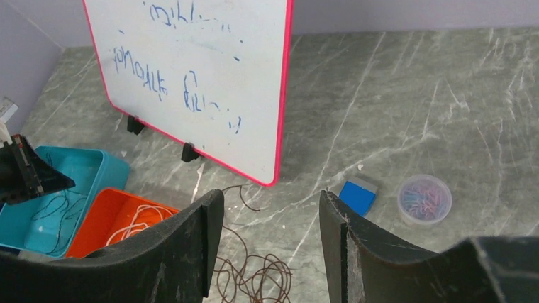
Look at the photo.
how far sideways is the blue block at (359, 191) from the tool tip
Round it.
0.11 m right
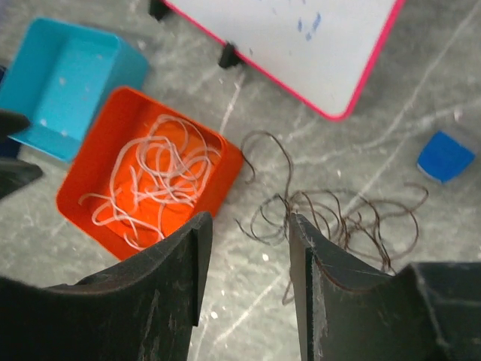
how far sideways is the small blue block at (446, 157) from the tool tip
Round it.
0.19 m right
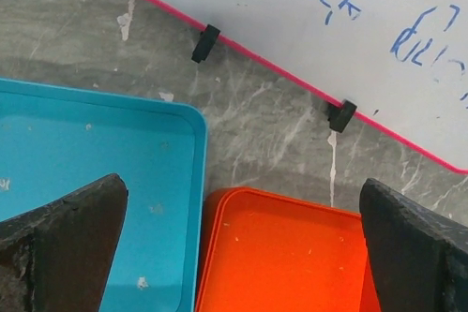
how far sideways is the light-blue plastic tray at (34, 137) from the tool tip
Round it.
0.18 m left
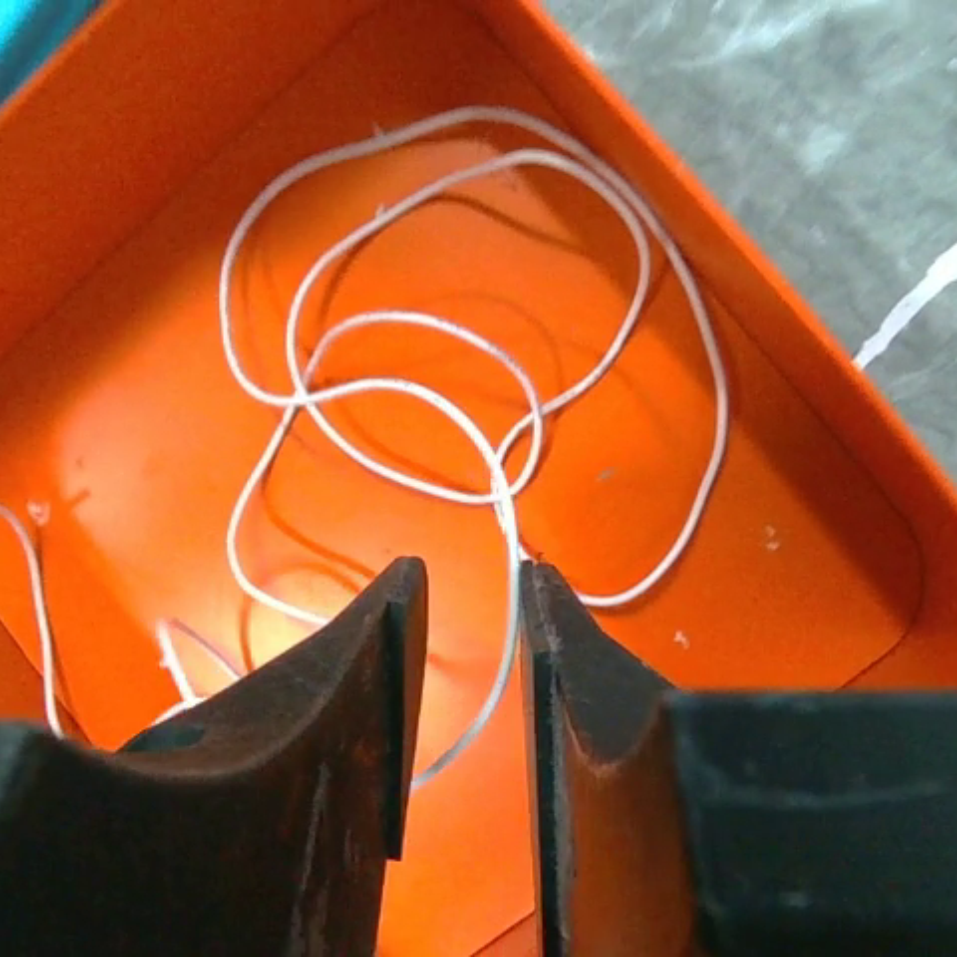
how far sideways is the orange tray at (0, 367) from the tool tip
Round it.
0.12 m left
